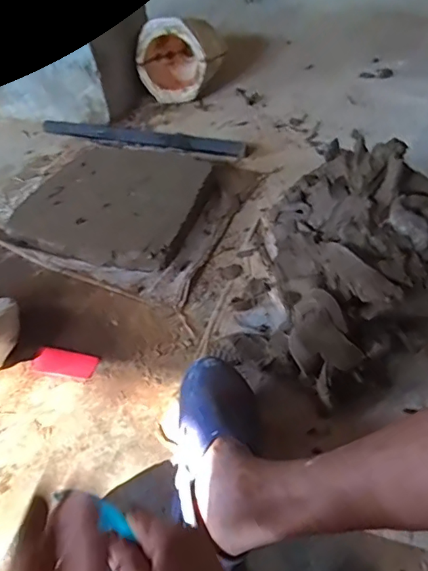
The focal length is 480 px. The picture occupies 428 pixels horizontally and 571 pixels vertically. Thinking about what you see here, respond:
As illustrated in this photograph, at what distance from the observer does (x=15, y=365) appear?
2.534 feet

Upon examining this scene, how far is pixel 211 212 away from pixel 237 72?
63.8 centimetres

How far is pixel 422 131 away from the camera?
1.116 metres

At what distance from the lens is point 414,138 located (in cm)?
111.5

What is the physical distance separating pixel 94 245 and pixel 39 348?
23.0cm

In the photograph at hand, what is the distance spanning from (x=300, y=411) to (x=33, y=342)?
0.442 meters

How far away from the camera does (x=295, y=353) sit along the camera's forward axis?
2.209ft

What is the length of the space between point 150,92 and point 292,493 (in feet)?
3.828

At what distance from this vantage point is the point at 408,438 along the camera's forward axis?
437 millimetres

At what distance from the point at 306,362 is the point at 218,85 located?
987mm

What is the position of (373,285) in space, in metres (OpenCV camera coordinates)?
(0.205, 0.000, 0.626)

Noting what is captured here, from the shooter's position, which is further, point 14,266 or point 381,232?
point 14,266

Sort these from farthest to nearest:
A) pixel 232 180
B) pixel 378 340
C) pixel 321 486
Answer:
pixel 232 180 → pixel 378 340 → pixel 321 486

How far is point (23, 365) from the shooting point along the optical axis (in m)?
0.772

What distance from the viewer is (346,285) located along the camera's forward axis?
635 mm

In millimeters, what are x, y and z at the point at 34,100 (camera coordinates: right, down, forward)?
(-479, -495, 1292)

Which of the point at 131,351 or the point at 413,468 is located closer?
the point at 413,468

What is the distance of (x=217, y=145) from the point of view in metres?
1.123

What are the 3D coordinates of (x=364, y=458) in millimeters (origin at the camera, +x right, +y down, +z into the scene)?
(139, 160, 449)

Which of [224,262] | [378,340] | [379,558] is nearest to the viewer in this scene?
[379,558]

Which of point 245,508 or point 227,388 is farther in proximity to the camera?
point 227,388

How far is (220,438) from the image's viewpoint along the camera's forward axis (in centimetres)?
56.0

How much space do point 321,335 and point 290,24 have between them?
1405 millimetres
